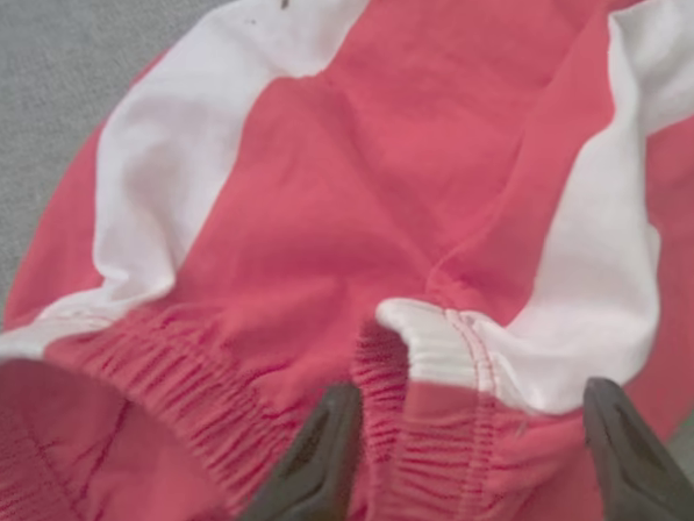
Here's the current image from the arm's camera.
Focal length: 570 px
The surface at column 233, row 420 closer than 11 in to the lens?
yes

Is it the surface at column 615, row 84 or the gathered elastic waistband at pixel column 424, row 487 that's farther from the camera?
the surface at column 615, row 84

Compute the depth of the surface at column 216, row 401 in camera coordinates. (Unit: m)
0.124 m

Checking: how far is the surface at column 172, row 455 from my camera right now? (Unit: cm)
13.7 cm

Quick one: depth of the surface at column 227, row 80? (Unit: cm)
16.1 cm

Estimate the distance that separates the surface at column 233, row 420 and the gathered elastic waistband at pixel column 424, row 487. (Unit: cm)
4.5 cm

